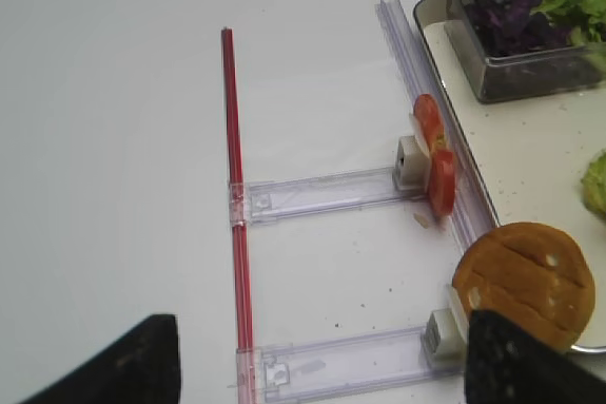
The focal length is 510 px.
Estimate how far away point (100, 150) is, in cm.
44.9
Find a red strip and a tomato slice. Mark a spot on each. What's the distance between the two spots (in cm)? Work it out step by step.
Red strip: pixel (239, 237), depth ≈ 39.2 cm
Tomato slice: pixel (443, 171), depth ≈ 34.7 cm
Difference in the image plane ≈ 15.1 cm
Depth difference = 39.2 - 34.7 = 4.5 cm
Total distance = sqrt(difference in the image plane^2 + depth difference^2) = sqrt(15.1^2 + 4.5^2) = 15.8 cm
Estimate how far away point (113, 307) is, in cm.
36.5
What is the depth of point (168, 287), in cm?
37.2
